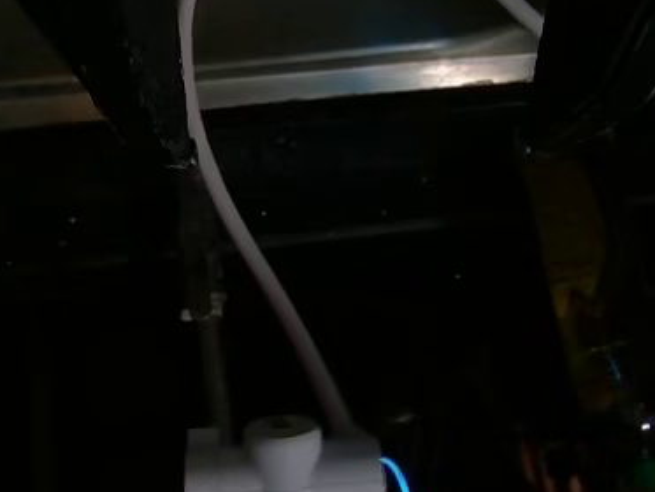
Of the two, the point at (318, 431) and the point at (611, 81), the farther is the point at (318, 431).
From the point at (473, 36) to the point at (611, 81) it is 38.6 centimeters.
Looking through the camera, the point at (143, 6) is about 7.6 centimeters away.
